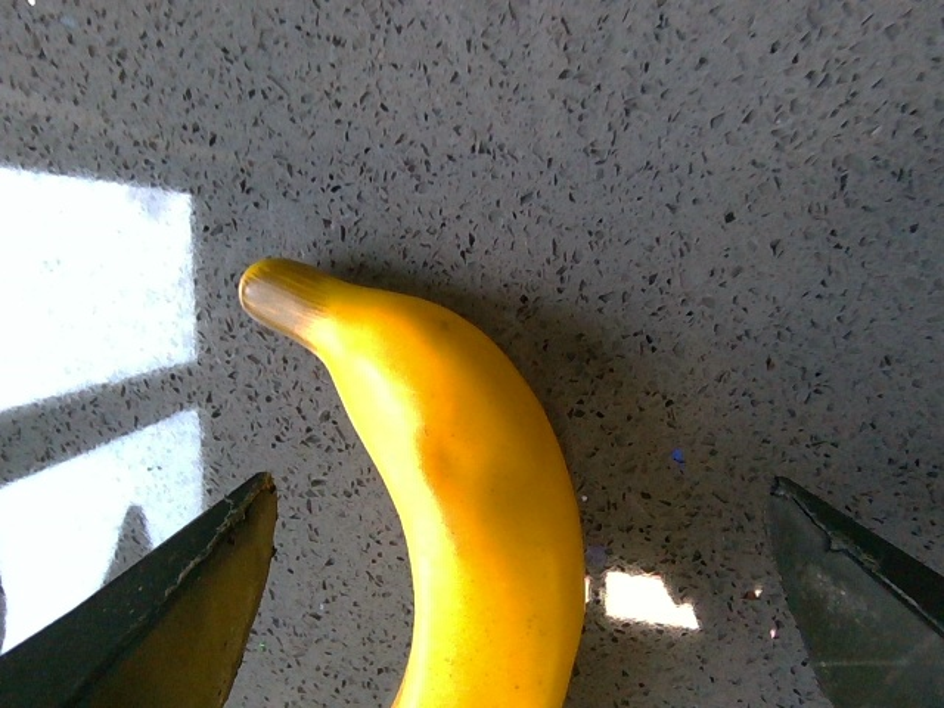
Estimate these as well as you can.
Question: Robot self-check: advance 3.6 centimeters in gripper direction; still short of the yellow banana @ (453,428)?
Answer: no

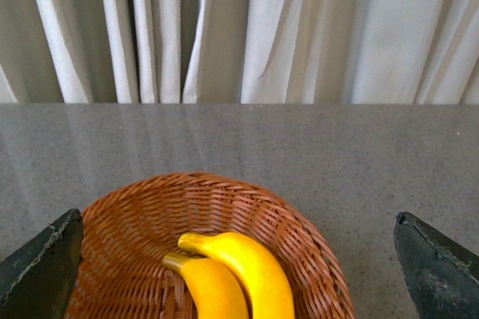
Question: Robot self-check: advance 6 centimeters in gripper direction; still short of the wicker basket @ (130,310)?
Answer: yes

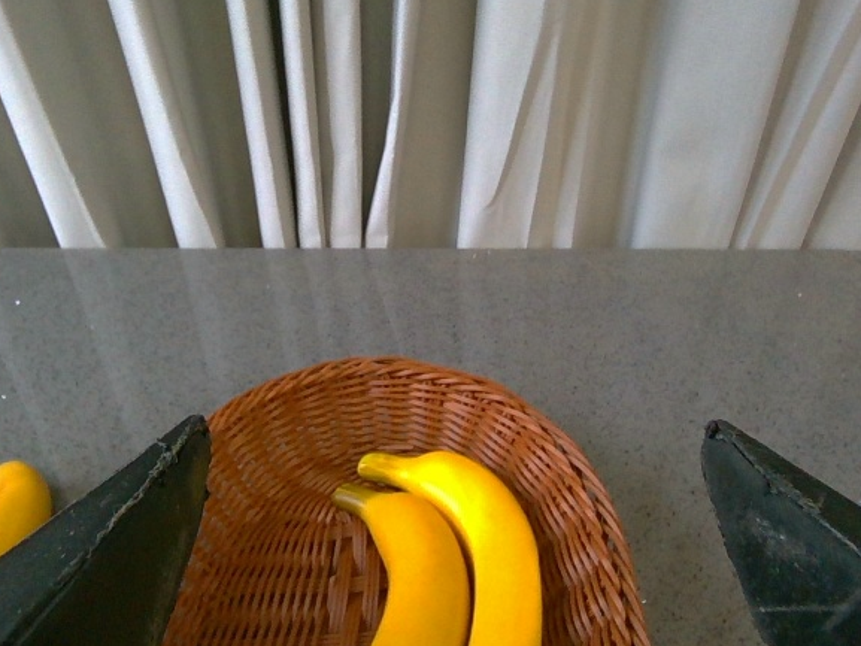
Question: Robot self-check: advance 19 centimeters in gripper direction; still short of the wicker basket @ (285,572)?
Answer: no

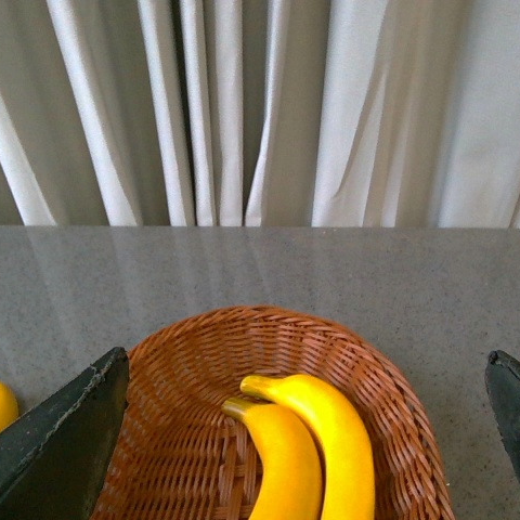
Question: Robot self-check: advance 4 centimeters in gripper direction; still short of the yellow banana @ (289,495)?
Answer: yes

